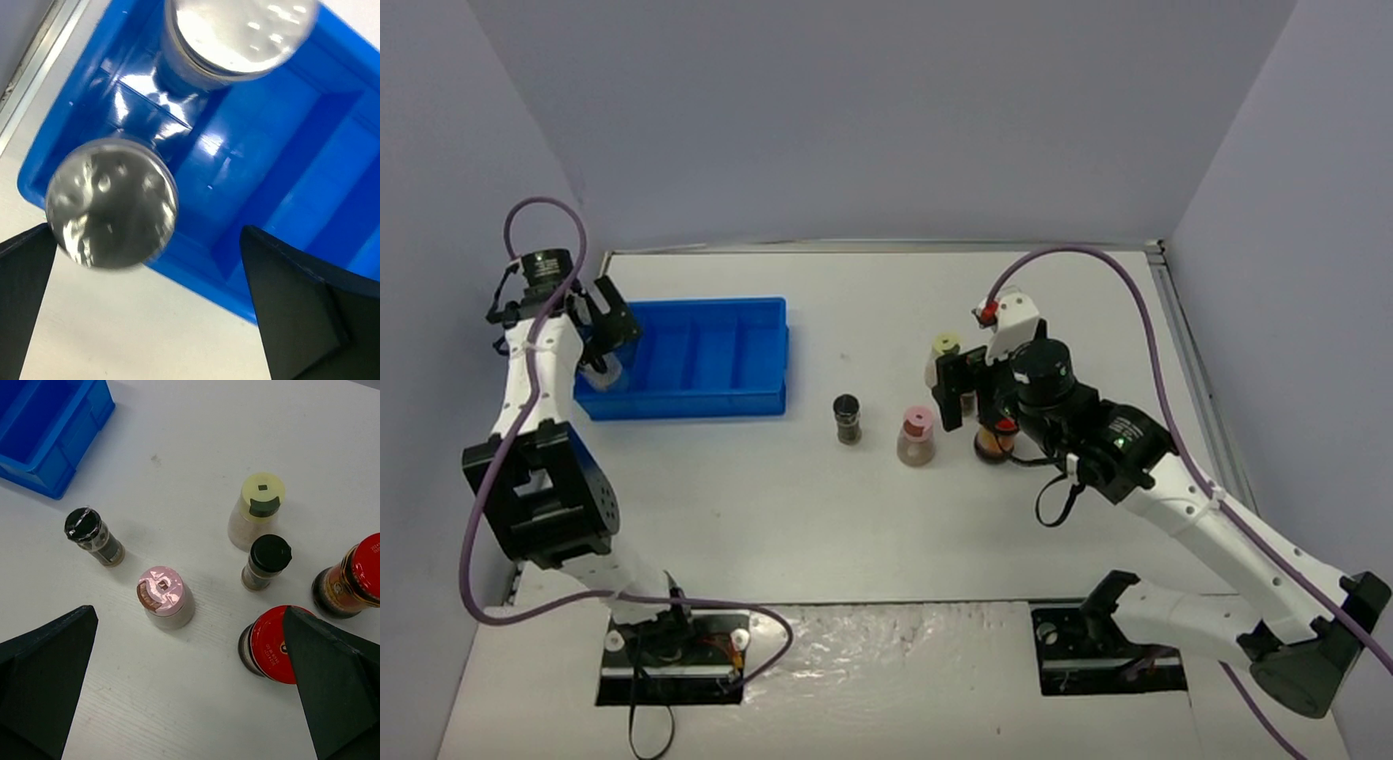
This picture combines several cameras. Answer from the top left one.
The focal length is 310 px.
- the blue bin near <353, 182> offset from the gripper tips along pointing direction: 116 mm
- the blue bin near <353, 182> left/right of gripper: right
